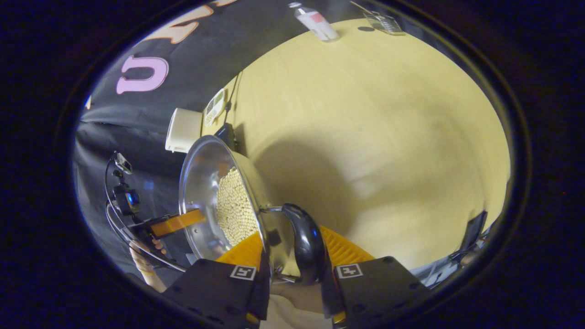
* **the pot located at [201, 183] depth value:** 25.4 centimeters
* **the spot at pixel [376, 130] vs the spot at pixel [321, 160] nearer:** the spot at pixel [376, 130]
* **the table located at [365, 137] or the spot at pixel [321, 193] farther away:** the spot at pixel [321, 193]
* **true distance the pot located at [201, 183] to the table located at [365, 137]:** 31.9 centimeters
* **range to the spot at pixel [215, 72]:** 40.5 centimeters
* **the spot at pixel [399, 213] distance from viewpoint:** 17.2 centimeters
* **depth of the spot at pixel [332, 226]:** 23.3 centimeters
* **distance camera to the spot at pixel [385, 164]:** 19.0 centimeters
